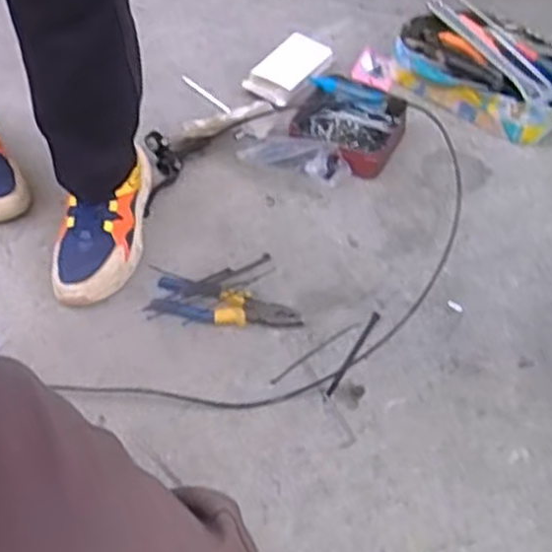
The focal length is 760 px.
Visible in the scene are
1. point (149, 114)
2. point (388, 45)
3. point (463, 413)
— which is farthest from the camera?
point (388, 45)

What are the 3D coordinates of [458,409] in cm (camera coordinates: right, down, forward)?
(21.6, 15.7, 93.0)

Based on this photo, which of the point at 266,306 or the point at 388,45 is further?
the point at 388,45

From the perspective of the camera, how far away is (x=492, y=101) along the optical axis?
120.1 cm

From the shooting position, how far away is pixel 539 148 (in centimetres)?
120.9

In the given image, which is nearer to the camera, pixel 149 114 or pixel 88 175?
pixel 88 175

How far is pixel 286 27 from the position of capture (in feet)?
4.379

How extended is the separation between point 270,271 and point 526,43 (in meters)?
0.636

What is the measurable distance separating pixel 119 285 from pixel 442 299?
1.387 feet

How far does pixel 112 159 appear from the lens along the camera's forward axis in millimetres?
939

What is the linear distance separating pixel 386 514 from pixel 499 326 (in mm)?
297

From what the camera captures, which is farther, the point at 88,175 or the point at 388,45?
the point at 388,45

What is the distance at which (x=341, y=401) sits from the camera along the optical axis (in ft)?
3.016

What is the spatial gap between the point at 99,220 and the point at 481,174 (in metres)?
0.586

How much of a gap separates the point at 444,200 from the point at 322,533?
0.519 m

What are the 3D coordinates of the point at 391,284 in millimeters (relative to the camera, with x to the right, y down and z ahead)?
(154, 10, 1027)

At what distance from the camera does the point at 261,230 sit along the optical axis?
107.3cm

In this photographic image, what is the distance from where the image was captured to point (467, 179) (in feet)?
3.862

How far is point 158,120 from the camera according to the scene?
1.175 meters

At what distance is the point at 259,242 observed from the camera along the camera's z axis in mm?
1062

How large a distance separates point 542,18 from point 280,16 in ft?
1.705

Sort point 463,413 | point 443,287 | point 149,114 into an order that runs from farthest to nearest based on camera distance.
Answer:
point 149,114, point 443,287, point 463,413

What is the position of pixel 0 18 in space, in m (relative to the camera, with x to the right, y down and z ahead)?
(-0.494, -0.461, 1.323)
